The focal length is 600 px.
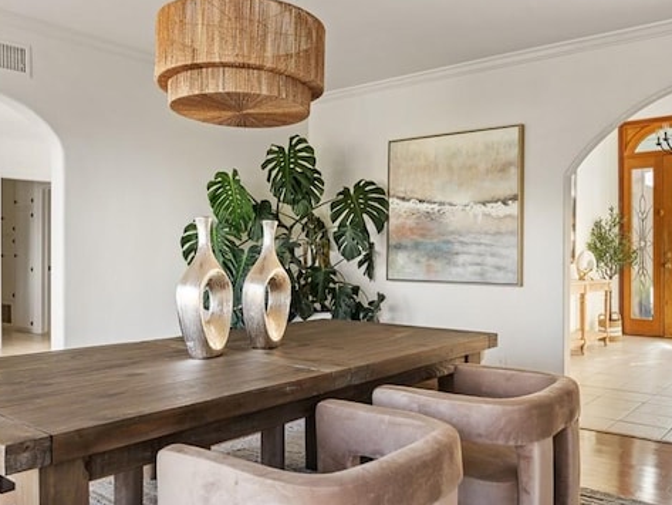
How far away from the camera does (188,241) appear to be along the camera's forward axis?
4.45m

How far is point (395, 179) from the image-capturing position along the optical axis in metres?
5.00

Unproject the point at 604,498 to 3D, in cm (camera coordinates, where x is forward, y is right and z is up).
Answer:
(280, 124, -114)

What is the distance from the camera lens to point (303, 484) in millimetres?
1179

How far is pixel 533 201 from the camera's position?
425 centimetres

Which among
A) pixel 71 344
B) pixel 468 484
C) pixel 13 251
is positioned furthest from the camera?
pixel 13 251

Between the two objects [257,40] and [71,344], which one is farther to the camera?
[71,344]

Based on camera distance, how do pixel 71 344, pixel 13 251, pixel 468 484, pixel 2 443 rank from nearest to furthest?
pixel 2 443
pixel 468 484
pixel 71 344
pixel 13 251

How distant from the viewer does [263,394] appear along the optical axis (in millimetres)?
1716

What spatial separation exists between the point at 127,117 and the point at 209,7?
2.55m

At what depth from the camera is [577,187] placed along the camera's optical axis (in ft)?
24.4

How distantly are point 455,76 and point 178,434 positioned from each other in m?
3.77

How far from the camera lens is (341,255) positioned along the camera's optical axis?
16.5ft

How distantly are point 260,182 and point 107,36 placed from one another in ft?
5.81

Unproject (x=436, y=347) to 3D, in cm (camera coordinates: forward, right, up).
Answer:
(243, 41, -38)

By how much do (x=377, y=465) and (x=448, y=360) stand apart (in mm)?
1348

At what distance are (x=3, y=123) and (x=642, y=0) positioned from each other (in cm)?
603

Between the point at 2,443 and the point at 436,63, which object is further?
the point at 436,63

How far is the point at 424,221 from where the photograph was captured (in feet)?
15.8

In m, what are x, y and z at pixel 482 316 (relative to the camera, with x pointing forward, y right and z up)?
(4.48, 1.09, -0.47)

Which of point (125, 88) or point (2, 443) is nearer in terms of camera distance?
point (2, 443)

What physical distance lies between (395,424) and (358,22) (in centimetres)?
275

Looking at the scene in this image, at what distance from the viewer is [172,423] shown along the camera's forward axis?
1504 millimetres
